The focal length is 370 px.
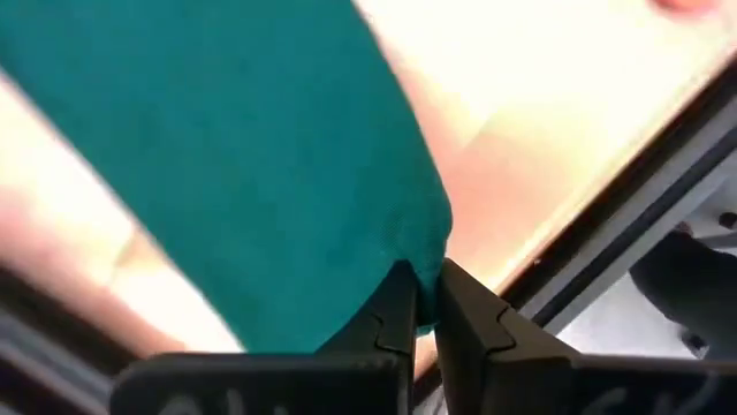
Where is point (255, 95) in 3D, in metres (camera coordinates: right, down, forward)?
(-0.041, -0.041, 0.130)

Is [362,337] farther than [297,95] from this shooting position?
No

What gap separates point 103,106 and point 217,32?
5.3 cm

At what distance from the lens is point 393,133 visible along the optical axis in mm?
133

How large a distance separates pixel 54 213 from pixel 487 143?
0.607 ft

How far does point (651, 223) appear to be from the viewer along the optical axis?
13.2 cm

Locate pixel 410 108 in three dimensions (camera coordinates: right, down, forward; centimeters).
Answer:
(1.4, -3.7, 13.3)

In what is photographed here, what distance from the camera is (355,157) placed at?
13.4 centimetres

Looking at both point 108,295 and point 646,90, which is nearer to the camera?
point 646,90

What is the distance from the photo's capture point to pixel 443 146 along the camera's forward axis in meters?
0.14

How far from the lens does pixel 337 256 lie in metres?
0.14

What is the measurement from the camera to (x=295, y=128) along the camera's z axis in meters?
0.13

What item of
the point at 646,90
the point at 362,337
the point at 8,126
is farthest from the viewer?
the point at 8,126

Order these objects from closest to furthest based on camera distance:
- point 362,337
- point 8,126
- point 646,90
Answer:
point 362,337 → point 646,90 → point 8,126

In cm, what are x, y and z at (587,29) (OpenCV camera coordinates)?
(7.1, -6.0, 12.1)

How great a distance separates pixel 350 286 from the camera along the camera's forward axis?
0.483ft

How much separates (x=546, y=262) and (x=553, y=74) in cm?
6.8

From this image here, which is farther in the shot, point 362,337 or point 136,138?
point 136,138

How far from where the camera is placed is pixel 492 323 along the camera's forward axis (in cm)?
6.6

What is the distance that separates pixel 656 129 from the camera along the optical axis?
0.415 feet

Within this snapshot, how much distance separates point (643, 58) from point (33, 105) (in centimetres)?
21.7

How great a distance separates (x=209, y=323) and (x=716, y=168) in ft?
0.67

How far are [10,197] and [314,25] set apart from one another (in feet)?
0.51
